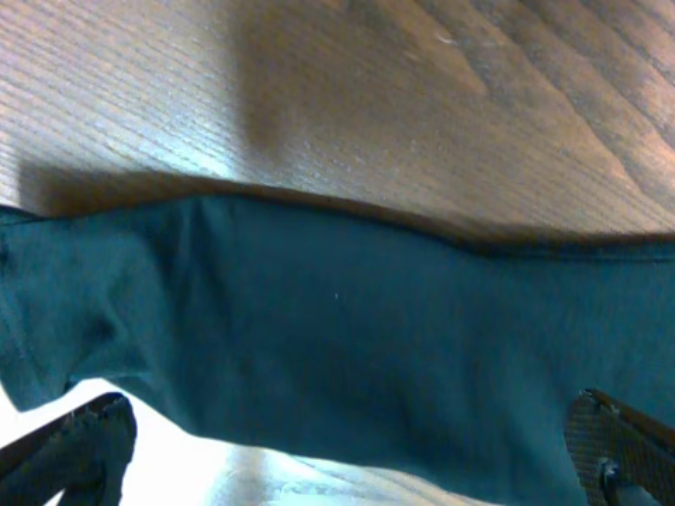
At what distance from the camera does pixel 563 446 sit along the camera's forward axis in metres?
0.22

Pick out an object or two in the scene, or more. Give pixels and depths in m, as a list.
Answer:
- hem (3,304): 0.172 m

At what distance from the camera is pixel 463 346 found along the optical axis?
201mm

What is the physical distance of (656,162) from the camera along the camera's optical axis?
0.18 meters

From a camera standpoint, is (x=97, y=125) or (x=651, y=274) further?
(x=651, y=274)

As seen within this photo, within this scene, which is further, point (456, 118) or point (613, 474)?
point (456, 118)

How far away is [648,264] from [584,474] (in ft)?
0.47

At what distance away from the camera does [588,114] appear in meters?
0.17

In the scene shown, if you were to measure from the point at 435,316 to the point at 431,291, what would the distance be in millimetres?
12

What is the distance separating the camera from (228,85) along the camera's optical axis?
6.36 inches

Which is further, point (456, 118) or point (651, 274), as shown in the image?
point (651, 274)

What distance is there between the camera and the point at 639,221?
7.39 inches

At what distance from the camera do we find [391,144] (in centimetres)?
17.2

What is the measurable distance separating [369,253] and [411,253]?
0.02 meters

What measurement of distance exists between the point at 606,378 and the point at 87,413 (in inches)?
8.60

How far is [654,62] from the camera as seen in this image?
16.7 cm

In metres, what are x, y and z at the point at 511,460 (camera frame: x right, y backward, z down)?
(0.086, -0.221, 0.102)

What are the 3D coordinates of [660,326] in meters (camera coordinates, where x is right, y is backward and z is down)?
(0.149, -0.204, 0.034)
